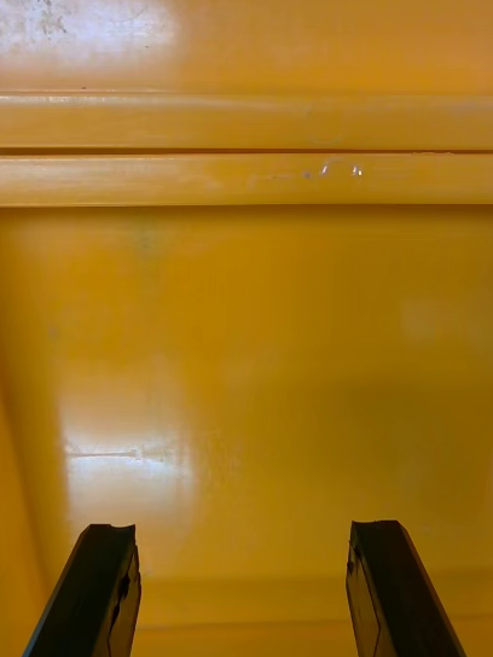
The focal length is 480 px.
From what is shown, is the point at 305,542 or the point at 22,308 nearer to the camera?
the point at 22,308

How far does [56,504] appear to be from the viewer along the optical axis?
0.267 meters

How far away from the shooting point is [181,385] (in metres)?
0.239

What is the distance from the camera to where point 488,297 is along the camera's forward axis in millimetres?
226

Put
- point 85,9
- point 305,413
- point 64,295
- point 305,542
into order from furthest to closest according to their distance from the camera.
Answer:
point 305,542, point 305,413, point 64,295, point 85,9

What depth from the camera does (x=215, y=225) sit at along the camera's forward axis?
21.0 centimetres

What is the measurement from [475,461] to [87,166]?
0.245 meters

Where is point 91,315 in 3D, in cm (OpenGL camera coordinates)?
(-7.3, 0.6, -22.5)

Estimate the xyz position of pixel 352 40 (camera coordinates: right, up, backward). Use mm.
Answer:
(42, 114, -183)

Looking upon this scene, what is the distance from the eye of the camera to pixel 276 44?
183mm

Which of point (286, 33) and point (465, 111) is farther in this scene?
point (286, 33)

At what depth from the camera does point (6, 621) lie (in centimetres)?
24.6

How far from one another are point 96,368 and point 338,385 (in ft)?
0.399

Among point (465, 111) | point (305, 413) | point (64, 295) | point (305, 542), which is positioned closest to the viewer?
point (465, 111)

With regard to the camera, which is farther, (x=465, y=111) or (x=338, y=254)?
(x=338, y=254)

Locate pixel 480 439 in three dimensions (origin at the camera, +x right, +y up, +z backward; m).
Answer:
(0.127, -0.060, -0.257)

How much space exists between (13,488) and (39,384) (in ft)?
0.200

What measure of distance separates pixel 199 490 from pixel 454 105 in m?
0.219

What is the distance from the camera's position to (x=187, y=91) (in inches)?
7.44

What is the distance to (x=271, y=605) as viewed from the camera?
299mm

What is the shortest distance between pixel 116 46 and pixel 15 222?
0.086 metres

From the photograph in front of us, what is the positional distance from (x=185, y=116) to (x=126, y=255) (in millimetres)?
93

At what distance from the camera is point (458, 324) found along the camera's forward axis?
0.231 m
